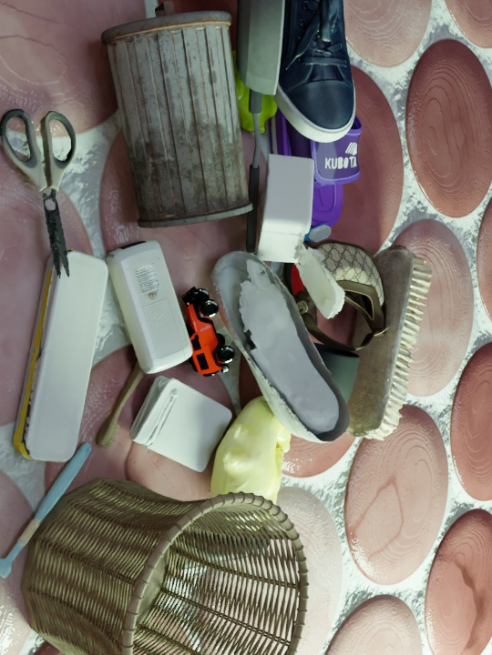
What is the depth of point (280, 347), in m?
0.94
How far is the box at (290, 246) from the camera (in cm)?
95.2
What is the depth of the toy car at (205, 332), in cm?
93.3
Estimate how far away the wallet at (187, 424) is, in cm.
93.7
